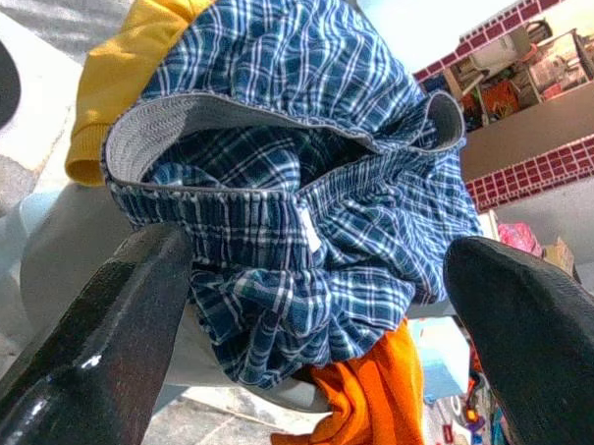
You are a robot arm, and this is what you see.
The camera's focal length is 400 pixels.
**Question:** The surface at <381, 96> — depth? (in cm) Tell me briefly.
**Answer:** Its depth is about 29.8 cm.

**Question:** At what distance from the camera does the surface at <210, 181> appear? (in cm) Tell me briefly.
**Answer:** That's 21.4 cm.

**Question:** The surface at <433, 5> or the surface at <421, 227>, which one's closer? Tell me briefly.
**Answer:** the surface at <421, 227>

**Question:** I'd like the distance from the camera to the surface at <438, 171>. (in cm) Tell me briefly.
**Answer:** It's about 48.2 cm away.

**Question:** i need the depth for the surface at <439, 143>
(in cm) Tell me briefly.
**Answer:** Roughly 31.8 cm from the viewpoint.

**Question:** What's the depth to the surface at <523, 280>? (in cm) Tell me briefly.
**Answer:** I'd say 7.3 cm.

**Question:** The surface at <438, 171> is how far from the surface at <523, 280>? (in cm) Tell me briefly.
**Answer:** Close to 43.5 cm.

